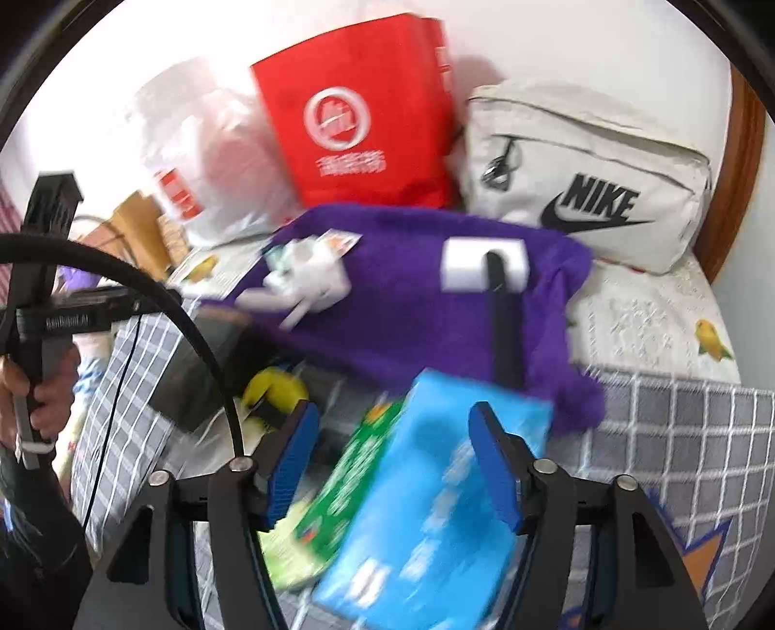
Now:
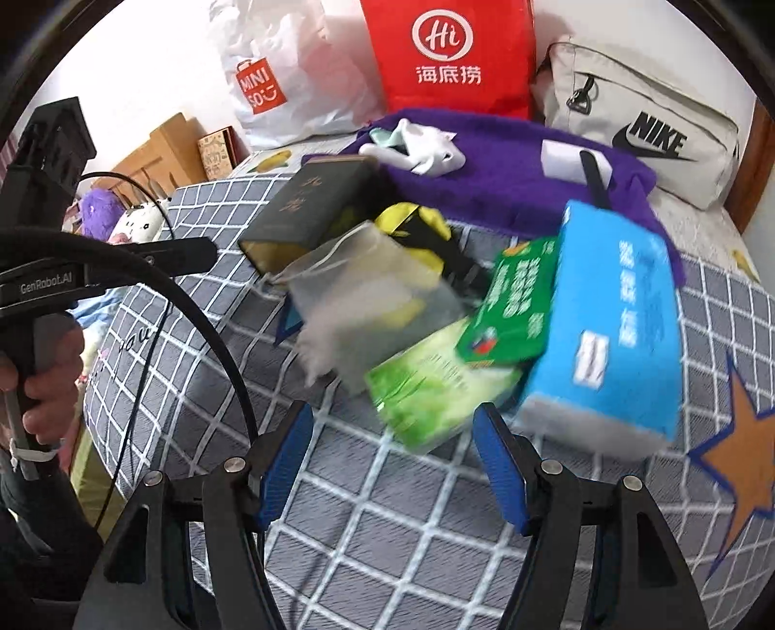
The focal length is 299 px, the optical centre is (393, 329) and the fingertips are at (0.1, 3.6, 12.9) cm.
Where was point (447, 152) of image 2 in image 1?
[325, 286]
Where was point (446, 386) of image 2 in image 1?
[281, 559]
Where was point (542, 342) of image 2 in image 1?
[333, 558]
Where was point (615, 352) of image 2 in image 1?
[395, 580]
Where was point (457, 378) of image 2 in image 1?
[289, 555]
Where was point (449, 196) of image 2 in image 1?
[318, 354]
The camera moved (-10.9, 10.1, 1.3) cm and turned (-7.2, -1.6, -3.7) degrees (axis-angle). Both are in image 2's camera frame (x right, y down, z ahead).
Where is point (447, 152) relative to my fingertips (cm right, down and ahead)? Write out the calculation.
Same point in image 1: (325, 286)
Lens distortion: too large to triangulate
Depth by eye ≈ 26.7 cm
Right of the camera ≈ 5.6 cm
Down from the camera ≈ -18.4 cm
From the fingertips = (right, down, depth) - fingertips = (5.6, -18.4, 26.7) - (0.1, 3.6, 12.9) = (5.5, -22.0, 13.8) cm
Between the fingers? no
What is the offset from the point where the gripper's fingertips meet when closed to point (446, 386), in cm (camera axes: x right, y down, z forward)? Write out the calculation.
Same point in image 1: (281, 559)
Lens distortion: too large to triangulate
Depth by eye ≈ 15.4 cm
Right of the camera = (x - centre x) * depth / focal length = (446 - 393) * 15.4 / 299 = 2.7 cm
Down from the camera = (y - centre y) * depth / focal length = (386 - 329) * 15.4 / 299 = 2.9 cm
From the fingertips = (right, down, depth) - fingertips = (2.7, 2.9, 15.4) - (0.1, 3.6, 12.9) = (2.6, -0.7, 2.5) cm
Between the fingers? no
